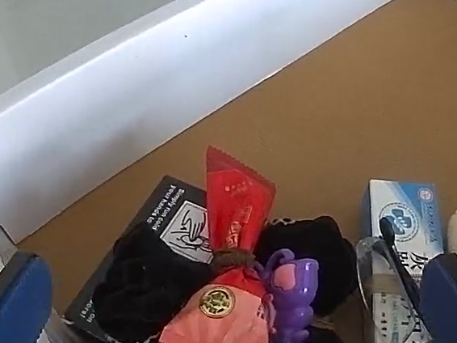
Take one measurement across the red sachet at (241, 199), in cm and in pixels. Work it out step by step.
Actual span ≈ 3.2 cm
Edges: (207, 199), (273, 199)
Span in the image = 273 - 207 = 66 px
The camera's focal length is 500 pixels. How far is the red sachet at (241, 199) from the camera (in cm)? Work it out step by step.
Depth = focal length * actual span / span in the image = 500 * 3.2 / 66 = 24.2 cm
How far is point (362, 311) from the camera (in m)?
0.24
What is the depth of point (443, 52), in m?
0.39
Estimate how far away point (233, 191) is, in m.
0.23
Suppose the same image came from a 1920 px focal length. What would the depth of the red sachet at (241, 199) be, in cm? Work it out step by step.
Depth = focal length * actual span / span in the image = 1920 * 3.2 / 66 = 93.1 cm
